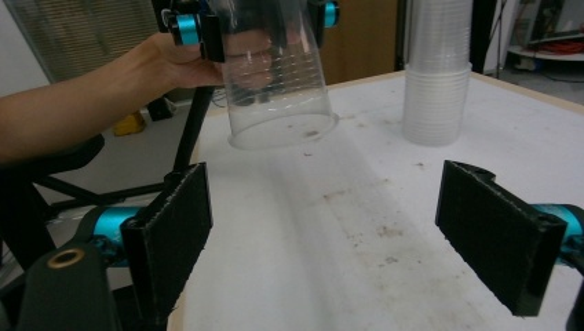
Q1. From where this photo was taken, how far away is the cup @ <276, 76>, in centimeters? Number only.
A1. 14.8

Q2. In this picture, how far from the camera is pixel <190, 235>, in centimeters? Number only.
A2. 8.4

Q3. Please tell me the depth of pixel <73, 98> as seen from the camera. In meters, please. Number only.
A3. 0.337

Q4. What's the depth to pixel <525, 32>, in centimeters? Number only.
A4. 247.7

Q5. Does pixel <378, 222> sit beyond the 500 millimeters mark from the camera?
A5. No.

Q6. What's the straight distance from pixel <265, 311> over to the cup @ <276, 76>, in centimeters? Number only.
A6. 16.2

